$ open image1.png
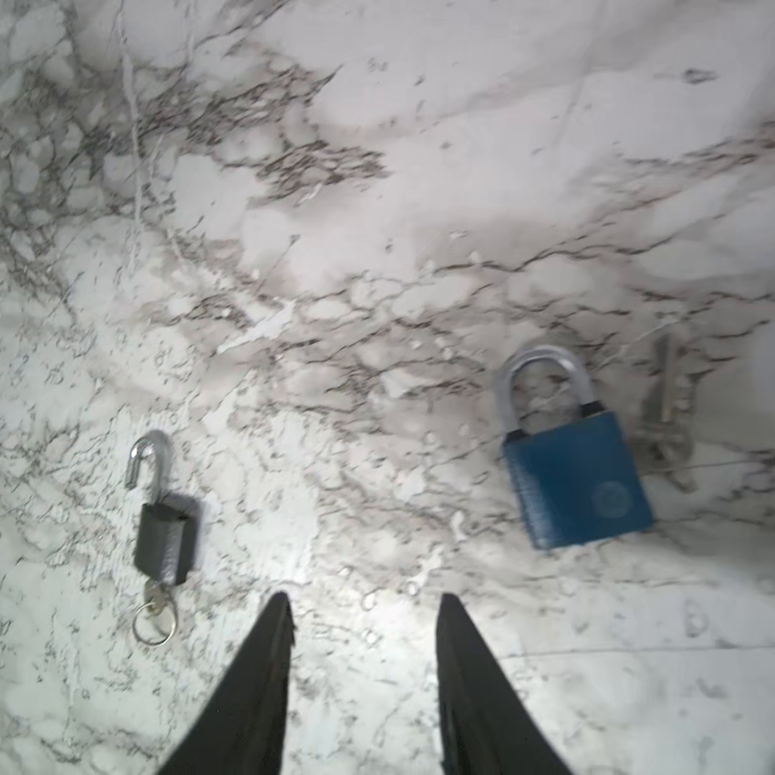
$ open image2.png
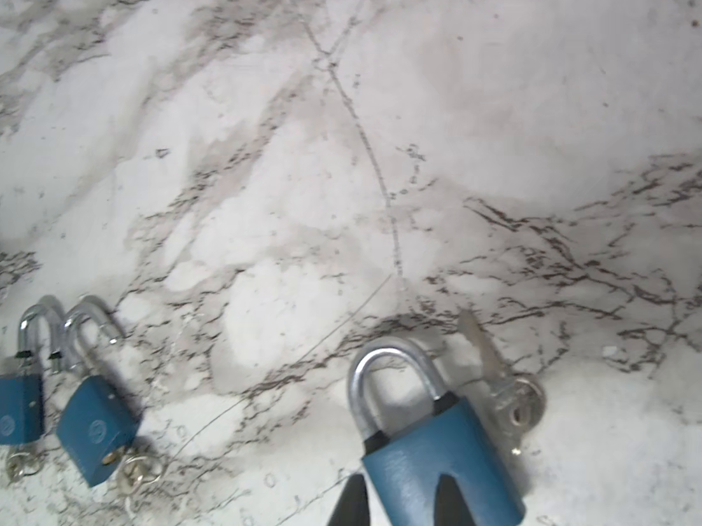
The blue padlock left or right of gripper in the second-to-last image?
right
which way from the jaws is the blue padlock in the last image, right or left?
left
